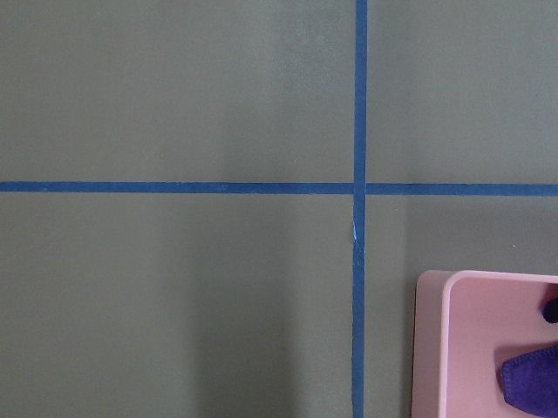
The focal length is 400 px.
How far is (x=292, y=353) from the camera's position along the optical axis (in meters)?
0.344

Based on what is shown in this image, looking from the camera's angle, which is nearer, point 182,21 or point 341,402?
point 341,402

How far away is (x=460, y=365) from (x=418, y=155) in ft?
0.579

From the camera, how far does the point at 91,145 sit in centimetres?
37.1

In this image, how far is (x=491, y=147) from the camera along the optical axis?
338mm

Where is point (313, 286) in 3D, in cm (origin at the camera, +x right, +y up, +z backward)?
(2.9, -6.8, -34.6)

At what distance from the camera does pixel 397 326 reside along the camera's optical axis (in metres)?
0.338

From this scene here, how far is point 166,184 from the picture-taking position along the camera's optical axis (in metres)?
0.363

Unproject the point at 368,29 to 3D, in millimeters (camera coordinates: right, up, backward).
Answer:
(77, 157, -353)

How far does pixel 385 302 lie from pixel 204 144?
0.687 feet

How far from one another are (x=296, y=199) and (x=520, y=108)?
0.203 m

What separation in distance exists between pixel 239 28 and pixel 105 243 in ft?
0.752

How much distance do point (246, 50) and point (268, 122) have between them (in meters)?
0.069

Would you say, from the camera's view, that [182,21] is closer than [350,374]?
No

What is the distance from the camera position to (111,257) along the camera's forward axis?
36.4 centimetres

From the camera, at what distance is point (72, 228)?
369 millimetres

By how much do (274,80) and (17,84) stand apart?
0.244m

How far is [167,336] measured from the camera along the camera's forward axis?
0.355 metres

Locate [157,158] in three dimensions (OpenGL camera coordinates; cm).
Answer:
(-11.1, 4.5, -36.5)

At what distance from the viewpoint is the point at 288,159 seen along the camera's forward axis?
0.354m

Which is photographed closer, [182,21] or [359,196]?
[359,196]
